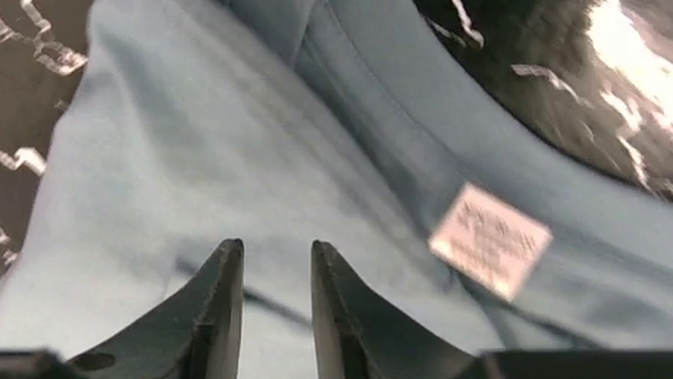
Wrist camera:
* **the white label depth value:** 14.6 centimetres
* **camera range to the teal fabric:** 15.2 centimetres
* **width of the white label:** 2.5 centimetres
